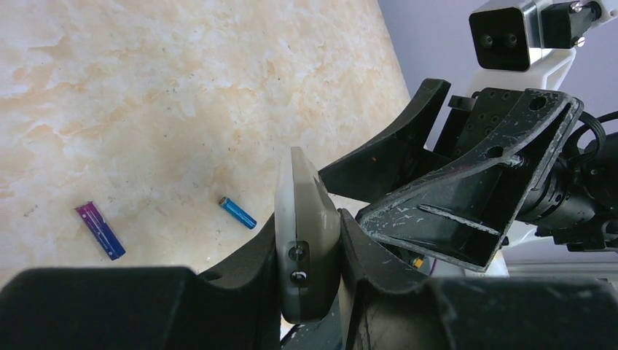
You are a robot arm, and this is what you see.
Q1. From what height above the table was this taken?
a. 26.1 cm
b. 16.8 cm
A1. a.

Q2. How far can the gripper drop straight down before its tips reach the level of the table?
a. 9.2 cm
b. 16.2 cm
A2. b.

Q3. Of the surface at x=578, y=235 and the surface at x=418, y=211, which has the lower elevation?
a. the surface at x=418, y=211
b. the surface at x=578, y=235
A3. a.

